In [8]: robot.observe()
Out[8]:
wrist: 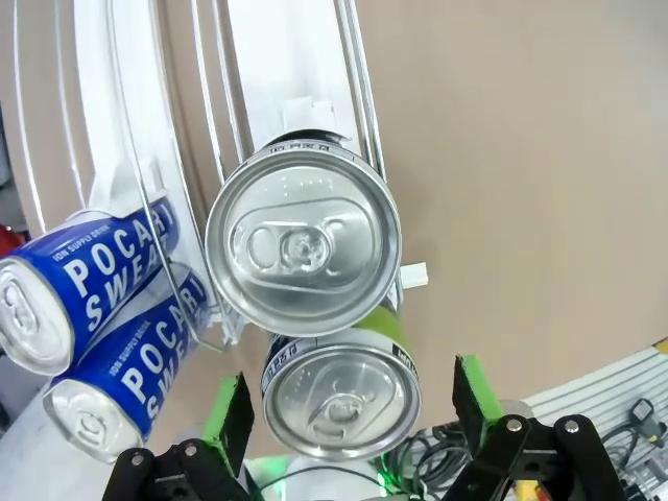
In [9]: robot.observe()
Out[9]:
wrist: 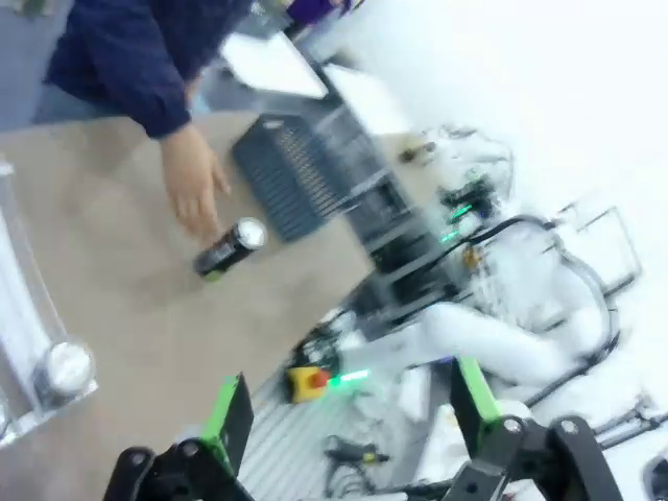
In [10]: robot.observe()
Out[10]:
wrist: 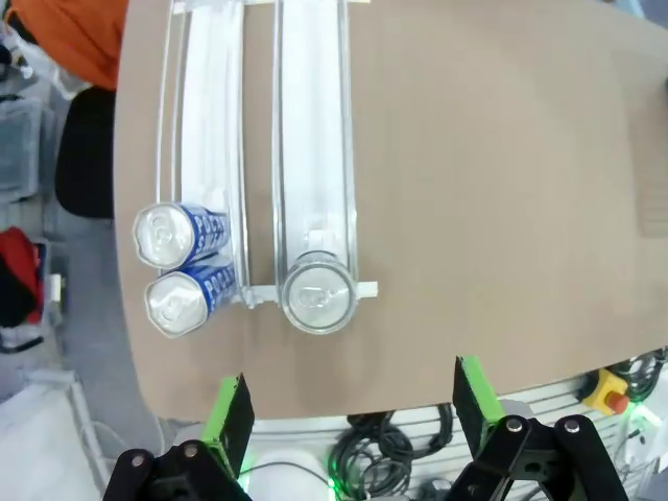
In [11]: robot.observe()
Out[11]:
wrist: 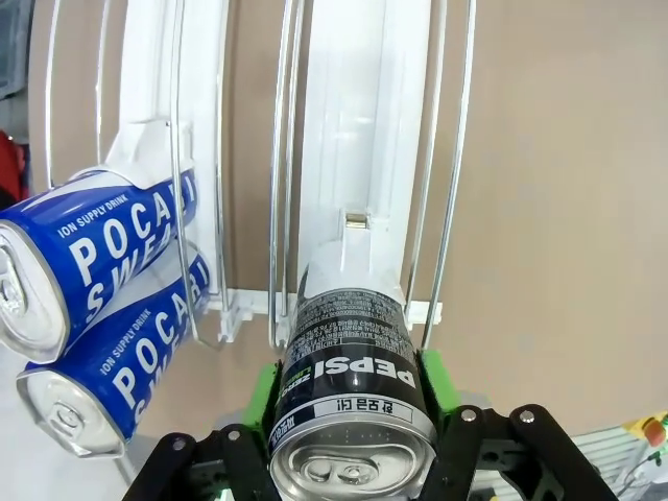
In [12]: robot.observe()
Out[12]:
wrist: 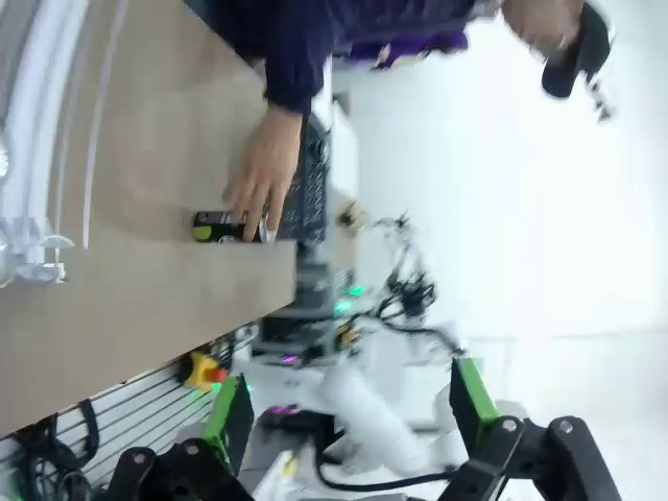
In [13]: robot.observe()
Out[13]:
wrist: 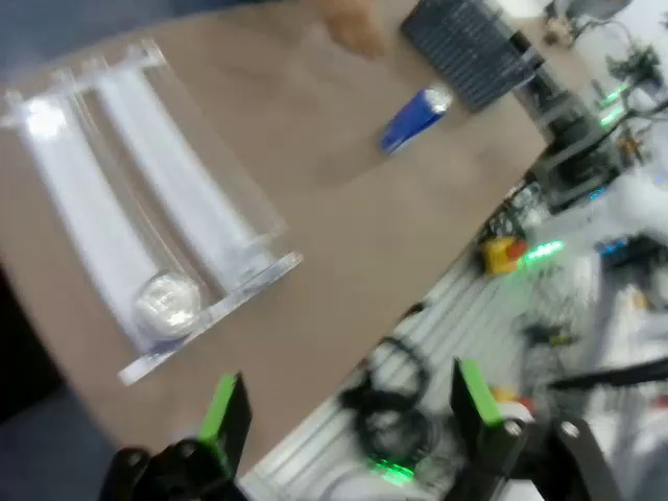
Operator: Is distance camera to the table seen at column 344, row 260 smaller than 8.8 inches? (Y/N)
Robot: N.
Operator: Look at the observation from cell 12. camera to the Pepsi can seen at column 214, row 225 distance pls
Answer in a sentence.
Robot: From where the picture was taken, the Pepsi can seen at column 214, row 225 is about 23.7 inches away.
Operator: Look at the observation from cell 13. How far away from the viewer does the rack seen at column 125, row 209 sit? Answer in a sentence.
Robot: The rack seen at column 125, row 209 appears at a camera distance of 15.1 inches.
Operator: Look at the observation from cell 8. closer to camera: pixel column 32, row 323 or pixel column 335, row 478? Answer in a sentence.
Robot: Of pixel column 32, row 323 and pixel column 335, row 478, the shallower in depth is pixel column 32, row 323.
